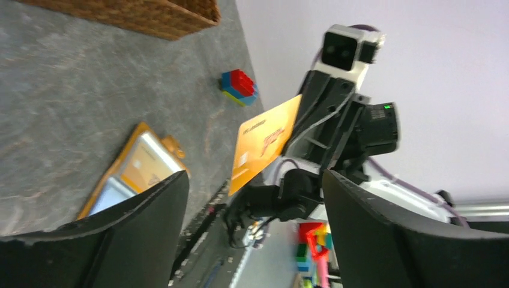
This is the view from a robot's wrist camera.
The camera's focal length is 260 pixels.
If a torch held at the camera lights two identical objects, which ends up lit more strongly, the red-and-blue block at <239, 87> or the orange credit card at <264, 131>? the orange credit card
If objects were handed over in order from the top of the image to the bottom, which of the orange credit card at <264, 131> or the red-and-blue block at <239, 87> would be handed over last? the orange credit card
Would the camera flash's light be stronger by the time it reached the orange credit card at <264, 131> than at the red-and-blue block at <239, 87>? yes
